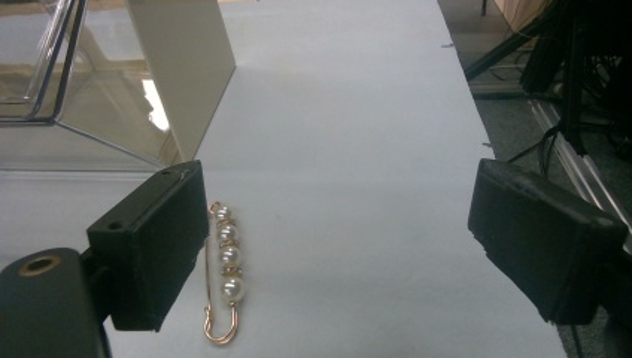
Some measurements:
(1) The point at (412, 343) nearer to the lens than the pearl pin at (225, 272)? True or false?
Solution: True
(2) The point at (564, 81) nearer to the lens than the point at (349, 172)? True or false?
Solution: False
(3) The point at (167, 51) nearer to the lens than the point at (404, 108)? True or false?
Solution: True
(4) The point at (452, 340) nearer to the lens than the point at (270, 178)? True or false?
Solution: True
